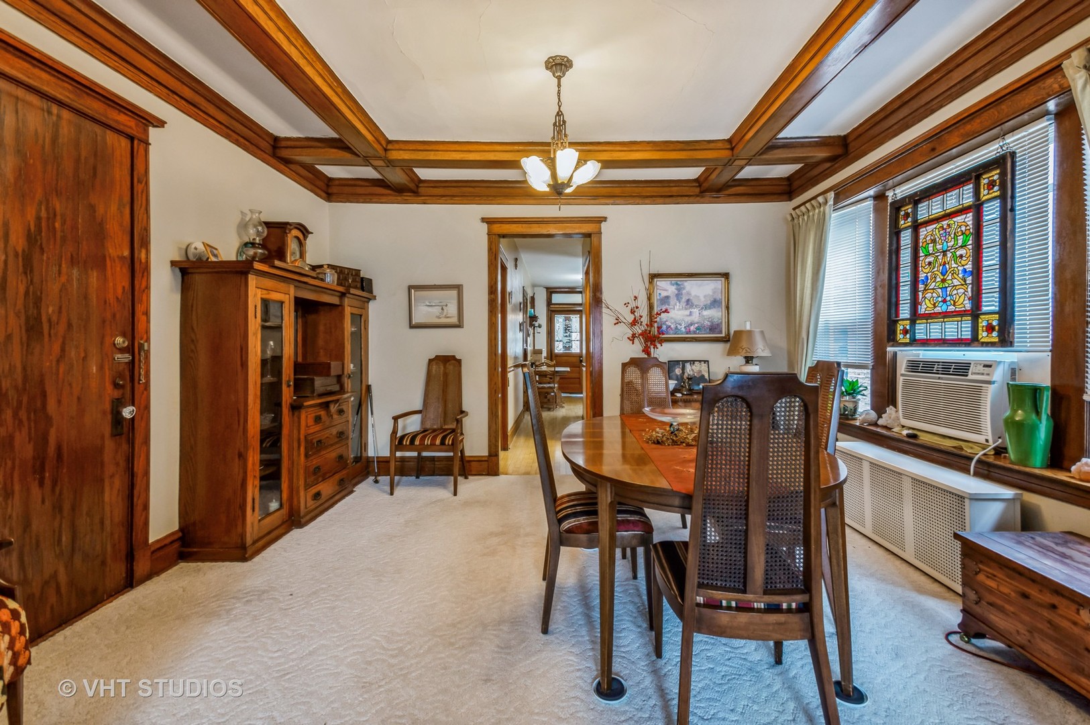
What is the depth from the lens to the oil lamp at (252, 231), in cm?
272.0
